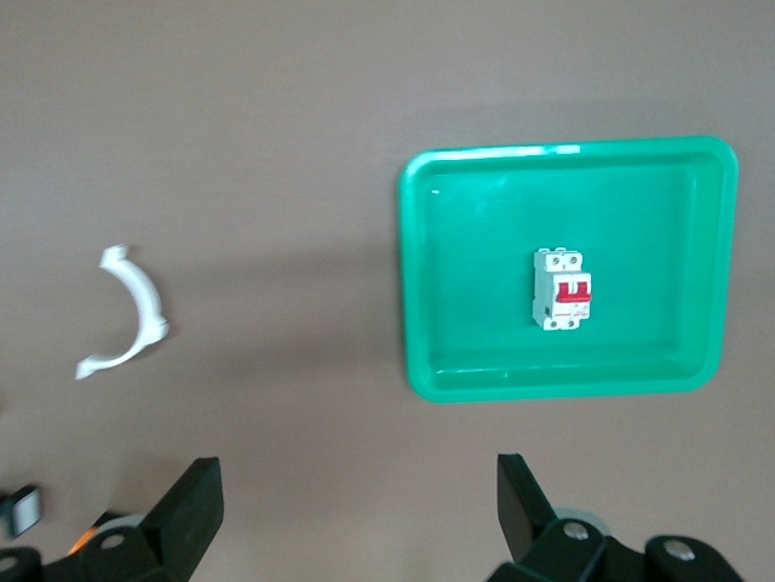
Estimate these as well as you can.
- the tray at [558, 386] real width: 33.3 cm
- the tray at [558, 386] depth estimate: 50.5 cm
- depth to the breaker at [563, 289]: 44.2 cm
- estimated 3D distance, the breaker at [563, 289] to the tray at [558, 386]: 12.3 cm
